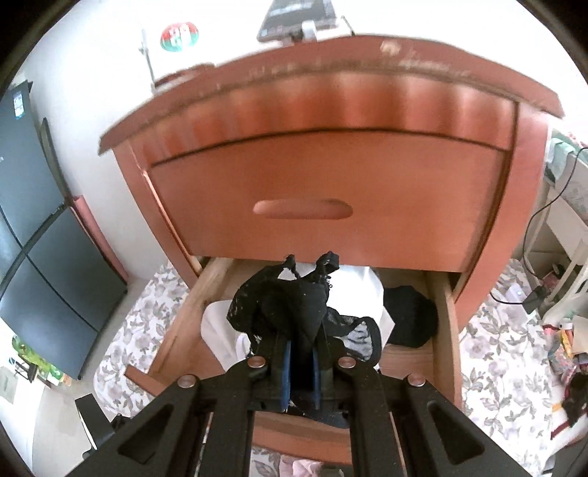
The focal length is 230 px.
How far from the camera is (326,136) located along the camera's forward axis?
159 mm

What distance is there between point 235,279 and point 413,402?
0.382 meters

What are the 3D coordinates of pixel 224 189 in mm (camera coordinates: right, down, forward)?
(-77, -71, 220)

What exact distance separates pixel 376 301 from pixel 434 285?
0.336ft

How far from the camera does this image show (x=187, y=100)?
5.35 inches

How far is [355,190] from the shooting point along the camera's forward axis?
188 millimetres

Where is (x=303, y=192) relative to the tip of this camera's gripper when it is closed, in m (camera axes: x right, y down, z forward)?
(0.004, -0.097, 0.073)

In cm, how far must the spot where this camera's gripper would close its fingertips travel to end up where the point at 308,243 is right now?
12.8

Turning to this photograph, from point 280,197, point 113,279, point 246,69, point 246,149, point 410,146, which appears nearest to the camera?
point 246,69

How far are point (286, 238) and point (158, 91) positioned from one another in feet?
0.742

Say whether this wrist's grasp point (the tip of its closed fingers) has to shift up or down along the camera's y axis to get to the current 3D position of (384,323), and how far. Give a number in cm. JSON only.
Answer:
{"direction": "down", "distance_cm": 4.7}

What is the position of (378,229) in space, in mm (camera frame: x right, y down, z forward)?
(78, -27, 209)

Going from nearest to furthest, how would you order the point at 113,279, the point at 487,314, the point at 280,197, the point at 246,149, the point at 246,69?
1. the point at 246,69
2. the point at 246,149
3. the point at 280,197
4. the point at 487,314
5. the point at 113,279

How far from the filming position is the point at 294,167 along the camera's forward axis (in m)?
0.185

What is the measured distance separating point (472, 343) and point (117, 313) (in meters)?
1.898

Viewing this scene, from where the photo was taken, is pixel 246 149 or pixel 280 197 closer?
pixel 246 149

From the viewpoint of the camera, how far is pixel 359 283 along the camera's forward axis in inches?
10.93

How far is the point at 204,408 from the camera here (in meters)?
0.061

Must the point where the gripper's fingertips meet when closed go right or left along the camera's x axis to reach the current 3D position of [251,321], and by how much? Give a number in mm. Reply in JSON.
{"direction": "left", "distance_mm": 27}

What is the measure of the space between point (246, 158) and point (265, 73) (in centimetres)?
8.4

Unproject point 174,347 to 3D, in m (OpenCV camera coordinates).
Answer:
(-0.171, 0.125, 0.262)

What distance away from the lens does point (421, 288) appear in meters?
0.327

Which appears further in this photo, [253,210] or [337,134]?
[253,210]

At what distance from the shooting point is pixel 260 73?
0.118 m

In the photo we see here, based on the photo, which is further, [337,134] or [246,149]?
[246,149]

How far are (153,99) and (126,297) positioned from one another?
1692 millimetres

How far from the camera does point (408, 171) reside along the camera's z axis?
160mm
